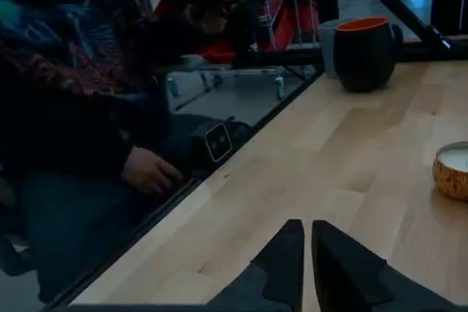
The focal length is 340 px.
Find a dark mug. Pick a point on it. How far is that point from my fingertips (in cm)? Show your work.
Where the fingertips would meet: pixel (305, 232), depth ≈ 10.9 cm
Dark mug: pixel (368, 38), depth ≈ 56.0 cm
Ahead = object depth - fingertip depth = 56.0 - 10.9 = 45.1 cm
Right of the fingertips ≈ 14.8 cm
Down from the fingertips ≈ -24.8 cm
Distance = √(ahead² + right² + down²) = √(45.1² + 14.8² + (-24.8)²) = 53.6 cm
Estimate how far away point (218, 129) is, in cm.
45.8
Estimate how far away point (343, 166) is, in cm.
40.8
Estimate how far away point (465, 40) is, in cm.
68.7
